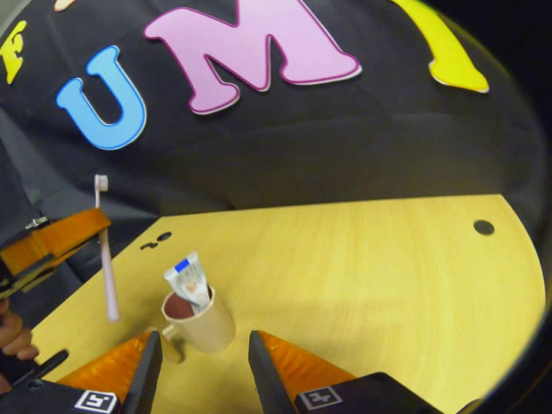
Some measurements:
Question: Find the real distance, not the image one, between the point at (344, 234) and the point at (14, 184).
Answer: 1280 millimetres

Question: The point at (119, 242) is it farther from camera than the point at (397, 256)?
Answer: yes

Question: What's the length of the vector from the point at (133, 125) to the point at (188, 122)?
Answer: 164 millimetres

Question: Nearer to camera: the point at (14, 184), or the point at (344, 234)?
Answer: the point at (344, 234)

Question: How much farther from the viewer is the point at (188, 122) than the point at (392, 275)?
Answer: 165 millimetres

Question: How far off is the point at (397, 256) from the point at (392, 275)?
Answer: 46 millimetres

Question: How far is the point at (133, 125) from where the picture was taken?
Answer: 527 millimetres

